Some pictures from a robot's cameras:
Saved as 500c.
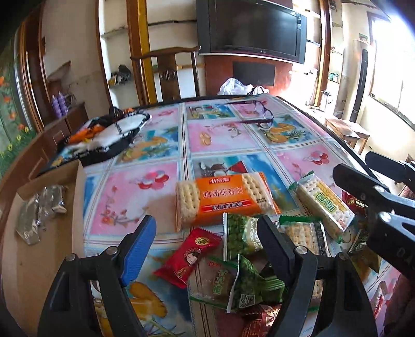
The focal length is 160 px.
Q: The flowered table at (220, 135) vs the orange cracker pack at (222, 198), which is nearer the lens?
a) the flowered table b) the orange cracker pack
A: b
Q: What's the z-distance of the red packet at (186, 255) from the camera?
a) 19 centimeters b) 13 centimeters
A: b
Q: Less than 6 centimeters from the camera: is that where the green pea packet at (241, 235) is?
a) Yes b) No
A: b
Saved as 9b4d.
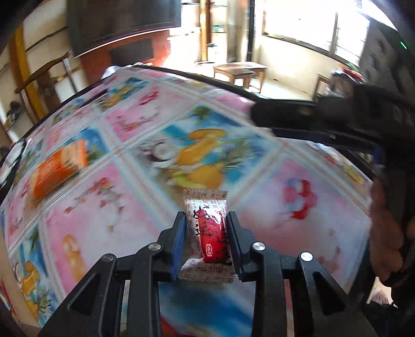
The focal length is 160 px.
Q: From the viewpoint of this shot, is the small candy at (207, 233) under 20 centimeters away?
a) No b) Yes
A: b
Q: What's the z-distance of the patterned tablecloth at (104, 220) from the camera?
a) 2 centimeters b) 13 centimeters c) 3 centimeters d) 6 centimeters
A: b
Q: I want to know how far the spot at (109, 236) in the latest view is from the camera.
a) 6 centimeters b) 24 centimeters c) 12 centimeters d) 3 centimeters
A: c
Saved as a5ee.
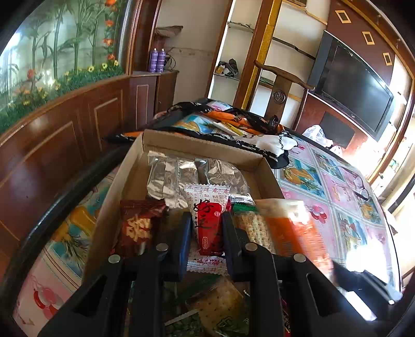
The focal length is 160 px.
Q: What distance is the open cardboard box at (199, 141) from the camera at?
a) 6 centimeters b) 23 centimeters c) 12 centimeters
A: b
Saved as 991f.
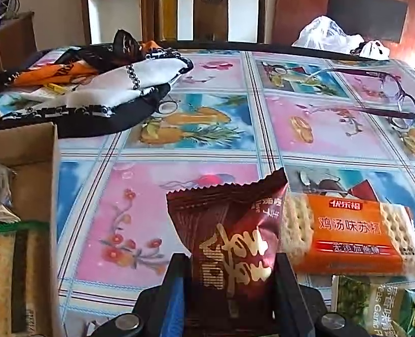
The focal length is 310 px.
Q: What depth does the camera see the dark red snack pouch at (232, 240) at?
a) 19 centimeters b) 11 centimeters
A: b
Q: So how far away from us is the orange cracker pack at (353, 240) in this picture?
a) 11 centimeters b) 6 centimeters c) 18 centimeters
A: c
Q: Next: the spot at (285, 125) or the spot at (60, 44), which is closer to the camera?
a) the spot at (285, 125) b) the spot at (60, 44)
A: a
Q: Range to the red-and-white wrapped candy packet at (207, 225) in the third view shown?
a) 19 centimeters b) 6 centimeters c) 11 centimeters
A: c
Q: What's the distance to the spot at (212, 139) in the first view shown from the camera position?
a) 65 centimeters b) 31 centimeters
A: b
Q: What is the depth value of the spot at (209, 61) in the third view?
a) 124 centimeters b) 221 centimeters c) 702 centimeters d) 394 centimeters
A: a
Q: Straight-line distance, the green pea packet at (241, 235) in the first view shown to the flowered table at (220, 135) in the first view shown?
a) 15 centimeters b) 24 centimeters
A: b
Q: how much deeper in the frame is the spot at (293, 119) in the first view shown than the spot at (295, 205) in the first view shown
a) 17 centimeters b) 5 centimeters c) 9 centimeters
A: a
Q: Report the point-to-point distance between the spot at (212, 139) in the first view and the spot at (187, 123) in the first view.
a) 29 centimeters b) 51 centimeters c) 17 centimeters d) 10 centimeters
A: d
